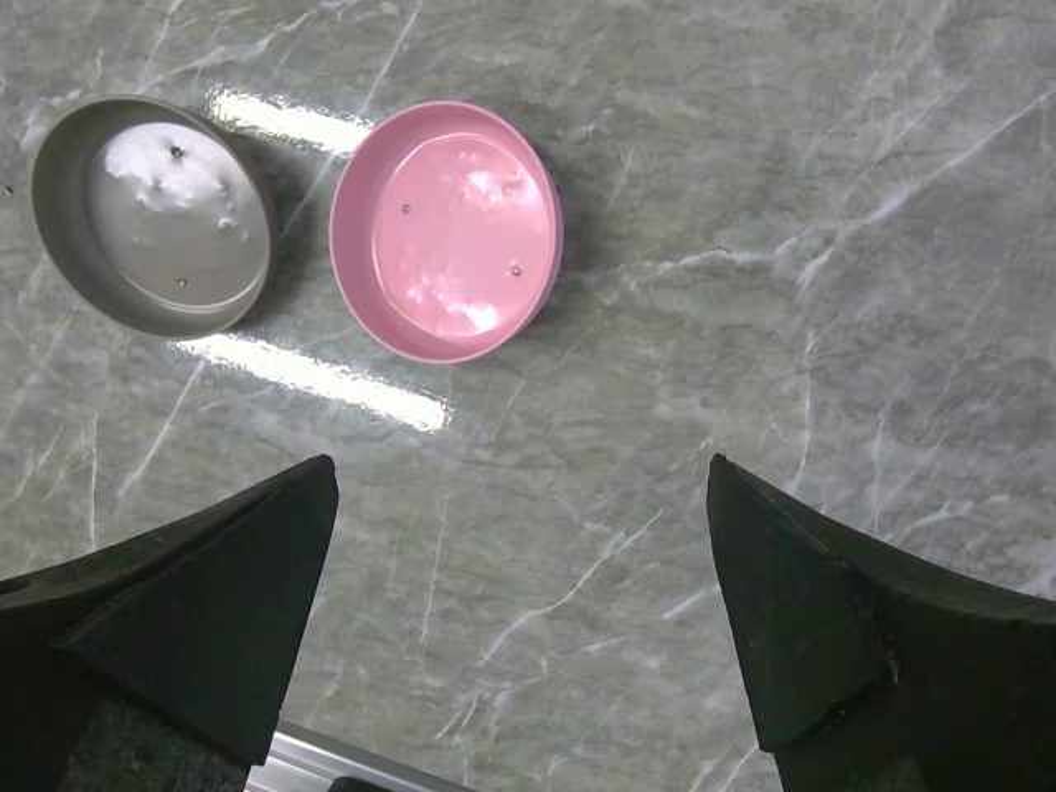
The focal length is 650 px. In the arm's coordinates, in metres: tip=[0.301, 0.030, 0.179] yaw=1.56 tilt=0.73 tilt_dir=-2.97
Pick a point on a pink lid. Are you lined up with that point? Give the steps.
Pink lid: at (446, 218)
Going straight down, the gripper lands at: (589, 375)
Offset right in the picture ~ -0.068 m
Offset up in the picture ~ 0.074 m
Picture right, in the arm's axes = (cos(yaw), sin(yaw)) = (cos(1.56), sin(1.56)) = (0.011, 1.000)
Picture up, in the arm's axes = (-sin(yaw), cos(yaw)) = (-1.000, 0.011)
Move = offset right * picture right + offset up * picture up = -0.068 * (0.011, 1.000) + 0.074 * (-1.000, 0.011) = (-0.075, -0.067) m
Goal = tip + move = (0.301, 0.030) + (-0.075, -0.067) = (0.226, -0.037) m
Distance to move = sqrt((-0.075)**2 + (-0.067)**2) = 0.101 m
Lined up (within 0.02 m)? 0.101 >= 0.02, so no
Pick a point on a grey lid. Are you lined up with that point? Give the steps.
Grey lid: at (155, 221)
Going straight down, the gripper lands at: (589, 375)
Offset right in the picture ~ -0.218 m
Offset up in the picture ~ 0.075 m
Picture right, in the arm's axes = (cos(yaw), sin(yaw)) = (cos(1.56), sin(1.56)) = (0.011, 1.000)
Picture up, in the arm's axes = (-sin(yaw), cos(yaw)) = (-1.000, 0.011)
Move = offset right * picture right + offset up * picture up = -0.218 * (0.011, 1.000) + 0.075 * (-1.000, 0.011) = (-0.077, -0.217) m
Goal = tip + move = (0.301, 0.030) + (-0.077, -0.217) = (0.224, -0.187) m
Distance to move = sqrt((-0.077)**2 + (-0.217)**2) = 0.230 m
Lined up (within 0.02 m)? 0.230 >= 0.02, so no
